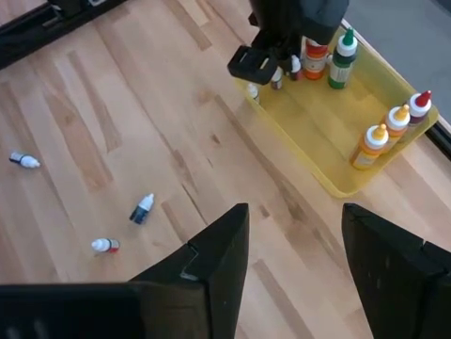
Question: Tell me how much farther the gripper must advance to line up with the yellow tray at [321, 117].
Answer: 0.403 meters

Question: displacement to the green-capped bottle, fingertip origin, gripper axes
Answer: 0.094 meters right, then 0.058 meters up, then 0.366 meters forward

Question: For a straight-on approach to the white cap at [100, 245], what lateral and vertical repositioning does the gripper need first?
Answer: 0.249 meters left, then 0.194 meters down

Question: Relative to where the hand is now, is the red cap at [421, 102] left or right?
Answer: Right

Question: The yellow tray, left or right of the fingertips, and how much?
Answer: 0.070 meters right

Question: how far ahead along the gripper direction is the red cap at [421, 102]
Answer: 0.297 meters

Question: Moving forward 0.6 meters along where it's aimed, does the hand stay short of the white cap at [100, 245]? Return a boolean.
Answer: False

